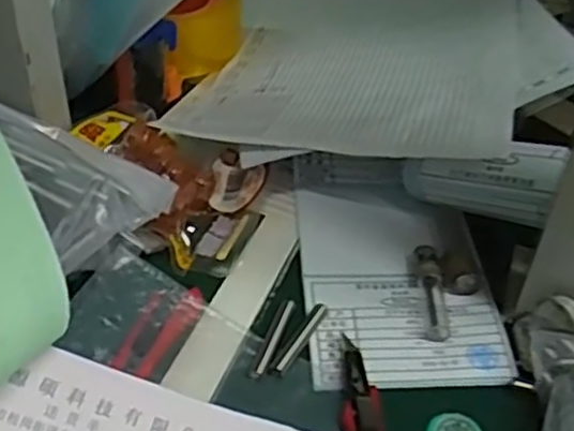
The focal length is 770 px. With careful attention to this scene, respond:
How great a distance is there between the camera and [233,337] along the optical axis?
0.386 meters

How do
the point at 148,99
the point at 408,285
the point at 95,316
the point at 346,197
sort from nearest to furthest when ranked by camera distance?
the point at 95,316 → the point at 408,285 → the point at 346,197 → the point at 148,99

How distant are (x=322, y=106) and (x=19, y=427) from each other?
27.3 cm

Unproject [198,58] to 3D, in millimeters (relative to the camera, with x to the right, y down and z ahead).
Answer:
(-66, -117, 574)

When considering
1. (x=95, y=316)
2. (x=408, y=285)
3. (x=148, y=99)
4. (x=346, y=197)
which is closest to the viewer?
(x=95, y=316)

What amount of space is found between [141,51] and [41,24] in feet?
0.354

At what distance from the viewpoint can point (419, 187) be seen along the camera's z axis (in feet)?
1.473

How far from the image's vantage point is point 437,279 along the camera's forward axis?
16.24 inches

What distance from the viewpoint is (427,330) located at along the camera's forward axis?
0.394m

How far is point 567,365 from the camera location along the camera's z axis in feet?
1.142

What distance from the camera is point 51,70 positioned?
0.421 meters

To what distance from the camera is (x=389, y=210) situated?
46.0 cm

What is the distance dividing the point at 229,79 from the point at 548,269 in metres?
0.276

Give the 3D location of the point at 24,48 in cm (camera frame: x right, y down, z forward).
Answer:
(-13.6, -8.6, 39.4)

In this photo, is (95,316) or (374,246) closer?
(95,316)

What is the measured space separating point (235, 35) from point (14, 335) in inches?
14.54

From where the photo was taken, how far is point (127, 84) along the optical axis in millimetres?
521

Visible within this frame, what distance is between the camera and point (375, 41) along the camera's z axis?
0.556m

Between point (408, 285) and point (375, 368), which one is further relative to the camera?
point (408, 285)

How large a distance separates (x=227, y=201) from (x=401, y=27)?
20.5cm

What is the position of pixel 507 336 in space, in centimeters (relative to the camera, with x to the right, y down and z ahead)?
(11.2, 6.1, 39.3)

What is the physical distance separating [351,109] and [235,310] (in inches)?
5.93

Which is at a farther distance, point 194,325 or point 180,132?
point 180,132
